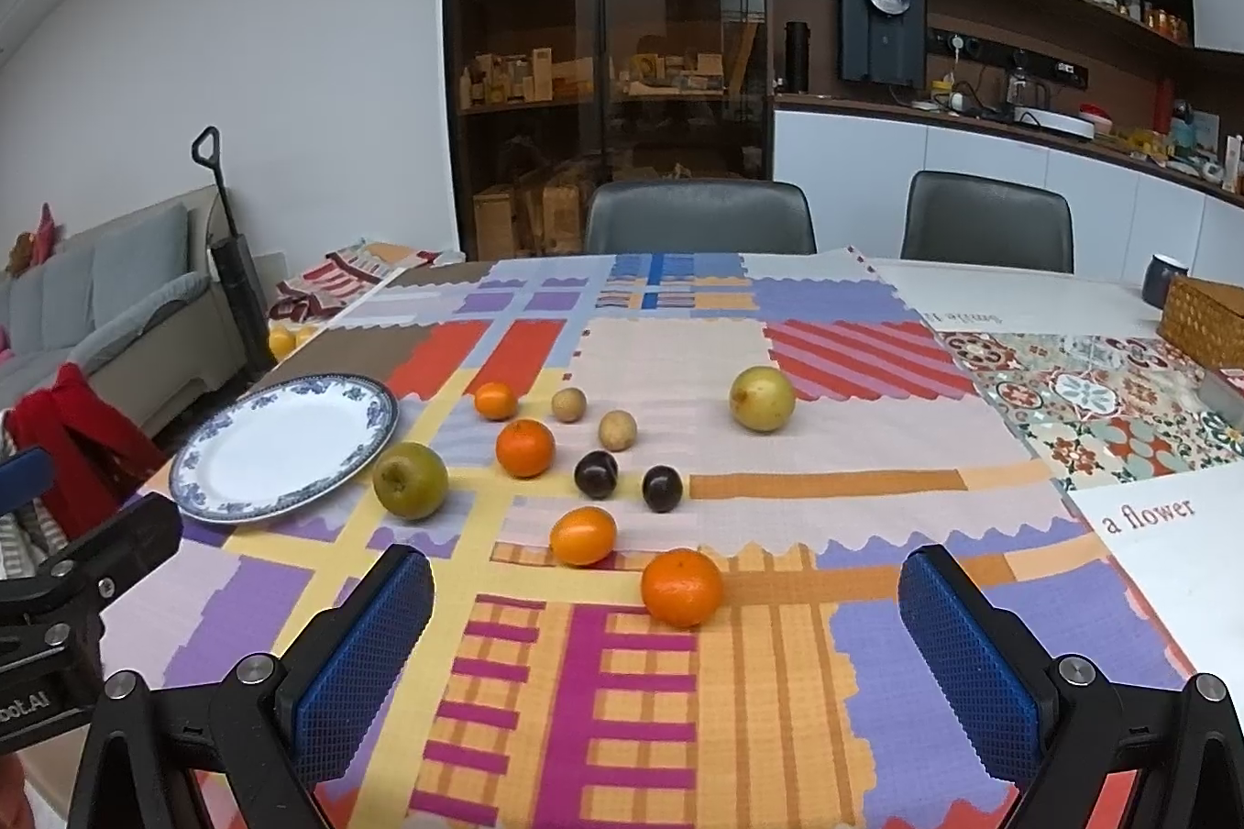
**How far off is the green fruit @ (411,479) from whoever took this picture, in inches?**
12.2 inches

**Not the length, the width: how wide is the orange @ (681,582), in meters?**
0.039 meters

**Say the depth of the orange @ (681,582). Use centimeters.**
25.3 centimeters

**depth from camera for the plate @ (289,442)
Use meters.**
0.393 meters

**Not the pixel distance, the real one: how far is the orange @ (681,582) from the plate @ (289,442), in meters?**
0.353 meters

